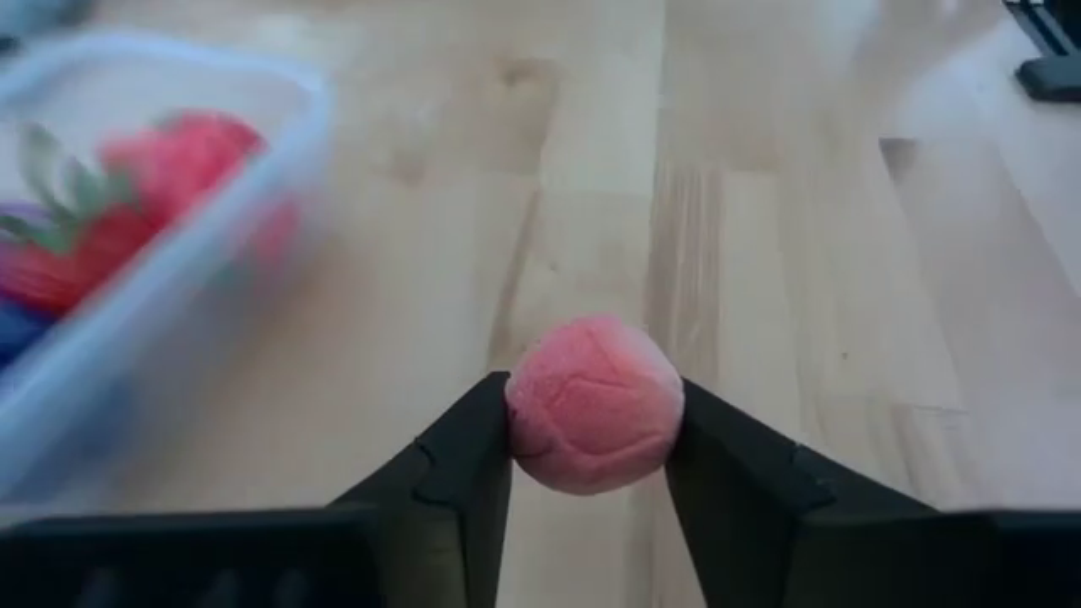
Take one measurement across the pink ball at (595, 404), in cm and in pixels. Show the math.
Actual span ≈ 2.8 cm
Edges: (578, 320), (612, 489)
Span in pixels = √((612 - 578)² + (489 - 320)²) = 172 px
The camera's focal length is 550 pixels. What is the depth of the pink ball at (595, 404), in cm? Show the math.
Distance from the camera = focal length × actual span / span in pixels = 550 × 2.8 / 172 = 9.0 cm
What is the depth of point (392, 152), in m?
0.236
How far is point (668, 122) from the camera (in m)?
0.247
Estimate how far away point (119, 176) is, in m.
0.149
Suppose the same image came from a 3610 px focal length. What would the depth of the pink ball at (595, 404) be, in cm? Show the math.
Distance from the camera = focal length × actual span / span in pixels = 3610 × 2.8 / 172 = 58.8 cm
